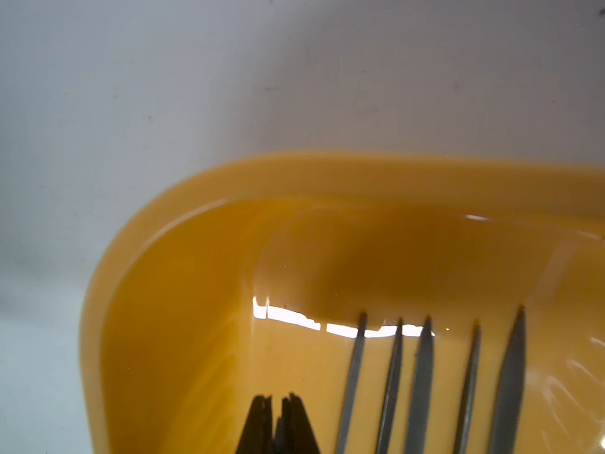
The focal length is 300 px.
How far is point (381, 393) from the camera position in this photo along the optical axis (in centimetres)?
12.3

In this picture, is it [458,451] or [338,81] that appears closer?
[338,81]

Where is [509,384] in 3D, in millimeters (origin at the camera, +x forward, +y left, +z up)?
(114, -72, -52)

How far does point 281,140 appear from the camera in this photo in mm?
106

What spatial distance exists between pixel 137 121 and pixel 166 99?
1.5cm

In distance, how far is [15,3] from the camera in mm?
107

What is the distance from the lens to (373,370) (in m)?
0.121

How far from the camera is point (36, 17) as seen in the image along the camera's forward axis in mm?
107

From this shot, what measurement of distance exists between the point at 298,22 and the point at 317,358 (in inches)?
4.41

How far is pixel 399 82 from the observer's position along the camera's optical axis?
97 millimetres

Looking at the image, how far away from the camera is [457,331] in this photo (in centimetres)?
11.3

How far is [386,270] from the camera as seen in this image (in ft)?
0.363

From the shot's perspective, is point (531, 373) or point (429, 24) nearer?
point (429, 24)

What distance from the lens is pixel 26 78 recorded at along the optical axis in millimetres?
113

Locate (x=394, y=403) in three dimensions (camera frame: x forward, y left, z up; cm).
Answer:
(12.3, -3.6, -6.5)

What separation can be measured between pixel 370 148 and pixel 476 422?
10.3 cm

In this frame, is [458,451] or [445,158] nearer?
[445,158]

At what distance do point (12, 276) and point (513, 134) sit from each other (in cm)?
22.3

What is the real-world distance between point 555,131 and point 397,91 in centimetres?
4.4

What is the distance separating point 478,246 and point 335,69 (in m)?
0.069

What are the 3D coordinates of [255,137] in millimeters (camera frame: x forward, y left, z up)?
(107, 17, 29)
